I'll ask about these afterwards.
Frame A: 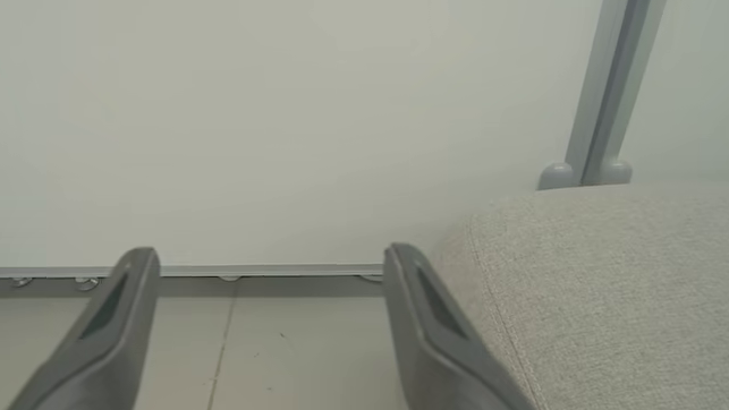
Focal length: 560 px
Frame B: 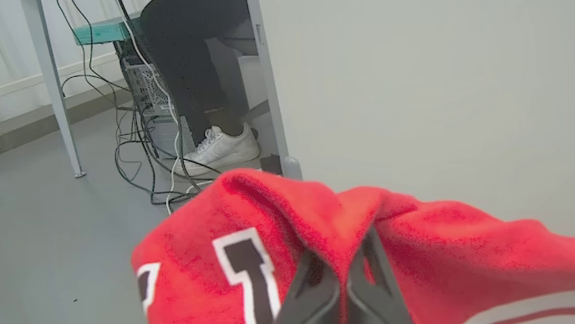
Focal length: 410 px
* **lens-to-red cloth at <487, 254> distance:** 10.3 centimeters
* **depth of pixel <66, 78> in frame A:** 65.3 centimeters
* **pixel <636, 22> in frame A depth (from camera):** 71.2 centimeters
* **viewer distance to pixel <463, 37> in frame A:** 69.4 centimeters
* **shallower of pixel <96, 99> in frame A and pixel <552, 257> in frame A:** pixel <552, 257> in frame A
